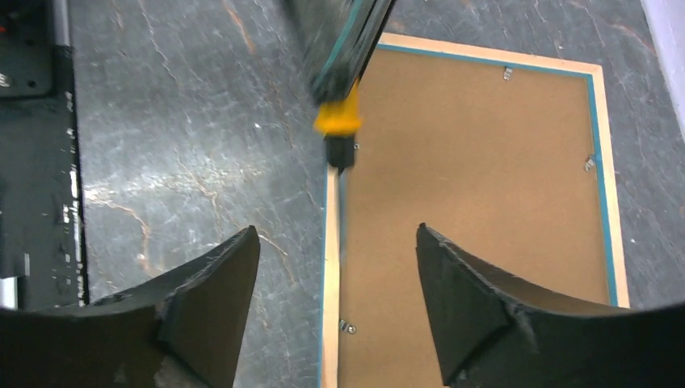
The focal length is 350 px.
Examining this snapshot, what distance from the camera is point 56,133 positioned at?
312 millimetres

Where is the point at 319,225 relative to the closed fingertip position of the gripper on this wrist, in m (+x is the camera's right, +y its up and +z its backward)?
(-0.019, -0.013, -0.195)

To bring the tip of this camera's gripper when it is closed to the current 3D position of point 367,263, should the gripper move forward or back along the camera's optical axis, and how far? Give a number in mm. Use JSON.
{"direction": "forward", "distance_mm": 191}

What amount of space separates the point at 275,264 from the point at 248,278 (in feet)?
0.67

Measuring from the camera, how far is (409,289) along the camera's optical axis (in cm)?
34.5

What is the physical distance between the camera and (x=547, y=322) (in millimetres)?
55

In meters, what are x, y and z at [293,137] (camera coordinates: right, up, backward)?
(-0.048, 0.058, -0.355)

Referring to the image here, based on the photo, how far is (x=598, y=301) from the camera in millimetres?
387

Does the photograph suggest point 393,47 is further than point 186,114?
Yes

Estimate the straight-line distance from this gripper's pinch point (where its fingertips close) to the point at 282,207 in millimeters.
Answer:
200

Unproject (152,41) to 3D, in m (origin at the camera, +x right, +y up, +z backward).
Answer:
(-0.188, 0.153, -0.345)

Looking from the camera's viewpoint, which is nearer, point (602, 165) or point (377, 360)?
point (377, 360)

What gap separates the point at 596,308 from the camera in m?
0.07

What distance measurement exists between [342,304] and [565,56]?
413mm

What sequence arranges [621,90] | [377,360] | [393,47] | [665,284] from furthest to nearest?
1. [621,90]
2. [665,284]
3. [393,47]
4. [377,360]

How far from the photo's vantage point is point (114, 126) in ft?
1.06

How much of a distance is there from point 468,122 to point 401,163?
9.6 cm

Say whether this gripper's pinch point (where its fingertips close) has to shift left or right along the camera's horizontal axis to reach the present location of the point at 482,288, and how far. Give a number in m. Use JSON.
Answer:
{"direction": "right", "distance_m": 0.035}

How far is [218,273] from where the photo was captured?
9.9cm

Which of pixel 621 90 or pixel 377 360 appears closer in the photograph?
pixel 377 360

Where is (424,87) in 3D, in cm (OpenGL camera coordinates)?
(9.2, 11.8, -38.4)

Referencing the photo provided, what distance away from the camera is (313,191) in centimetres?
35.0

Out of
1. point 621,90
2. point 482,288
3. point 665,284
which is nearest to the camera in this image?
point 482,288

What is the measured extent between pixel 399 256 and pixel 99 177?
11.41 inches

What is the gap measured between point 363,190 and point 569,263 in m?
0.25

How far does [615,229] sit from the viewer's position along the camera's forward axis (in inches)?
15.78

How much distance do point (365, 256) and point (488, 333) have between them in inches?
10.44
